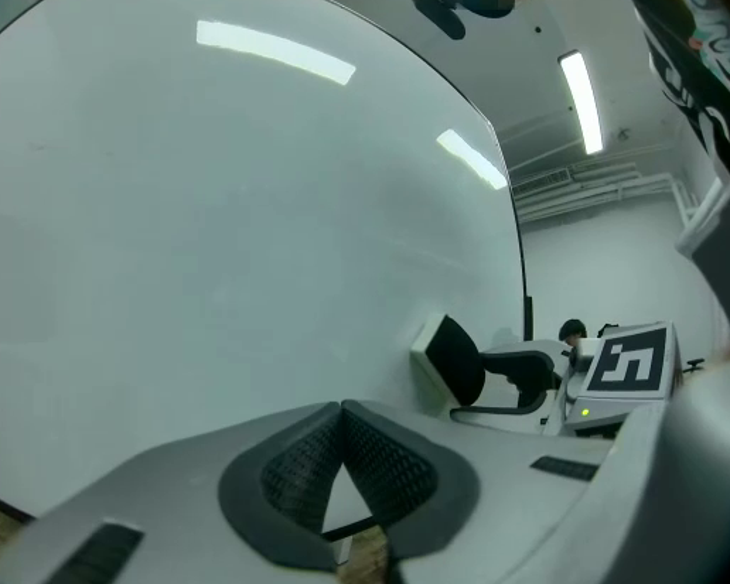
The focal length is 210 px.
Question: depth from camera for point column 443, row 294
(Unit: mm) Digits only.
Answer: 255

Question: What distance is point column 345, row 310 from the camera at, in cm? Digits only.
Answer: 17.5

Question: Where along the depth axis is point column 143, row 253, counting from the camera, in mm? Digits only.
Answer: 92

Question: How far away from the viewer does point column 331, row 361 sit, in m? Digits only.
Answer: 0.163

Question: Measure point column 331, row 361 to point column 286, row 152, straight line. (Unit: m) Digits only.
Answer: 0.180

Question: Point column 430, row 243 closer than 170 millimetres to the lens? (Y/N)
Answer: N.

